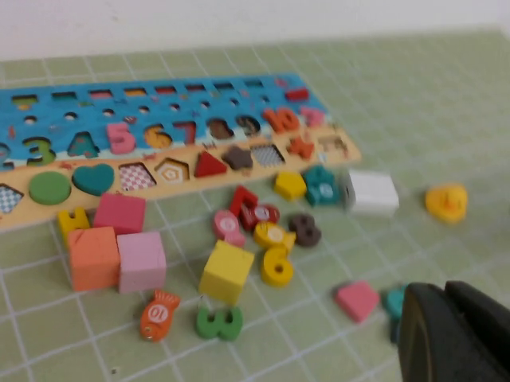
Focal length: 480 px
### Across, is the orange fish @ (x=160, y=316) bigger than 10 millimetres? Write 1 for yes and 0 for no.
1

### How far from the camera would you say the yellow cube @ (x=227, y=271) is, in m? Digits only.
0.391

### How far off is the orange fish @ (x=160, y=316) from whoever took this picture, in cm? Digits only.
37.7

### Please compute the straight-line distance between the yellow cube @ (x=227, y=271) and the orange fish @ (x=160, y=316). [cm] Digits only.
6.2

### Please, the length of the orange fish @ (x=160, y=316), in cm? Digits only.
4.0

